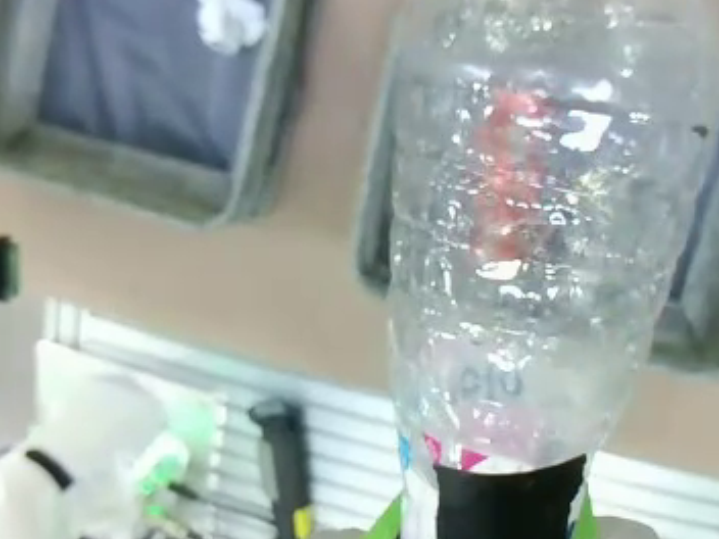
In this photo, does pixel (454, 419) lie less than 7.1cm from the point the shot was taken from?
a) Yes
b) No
b
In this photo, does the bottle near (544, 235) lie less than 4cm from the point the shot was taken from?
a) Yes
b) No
b
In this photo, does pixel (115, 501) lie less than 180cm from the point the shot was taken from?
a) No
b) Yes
b
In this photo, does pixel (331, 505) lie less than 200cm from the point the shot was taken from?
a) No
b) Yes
b
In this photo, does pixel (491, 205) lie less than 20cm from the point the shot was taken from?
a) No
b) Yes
b
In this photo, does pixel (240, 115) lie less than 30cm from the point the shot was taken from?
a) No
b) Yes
a
